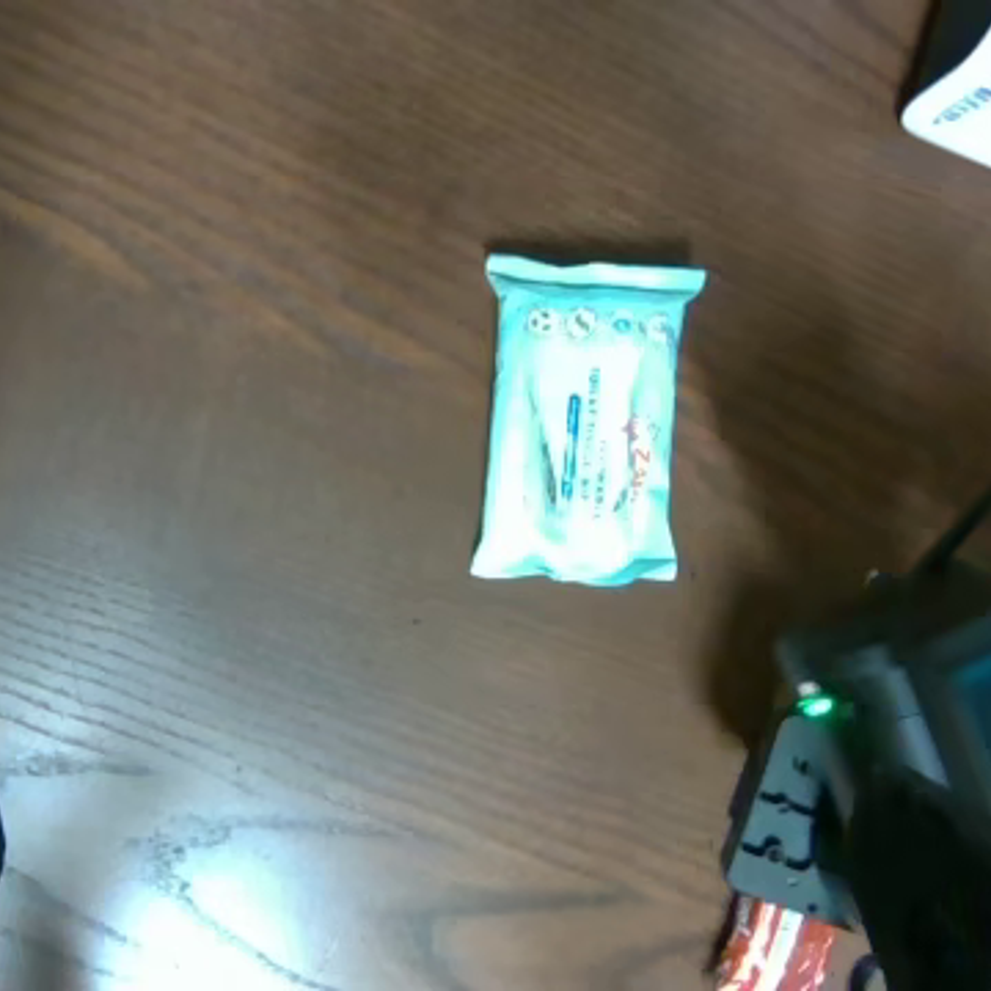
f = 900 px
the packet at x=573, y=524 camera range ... 36.0 cm.
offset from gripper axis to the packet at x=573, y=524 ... Right 6.3 cm; down 9.6 cm.
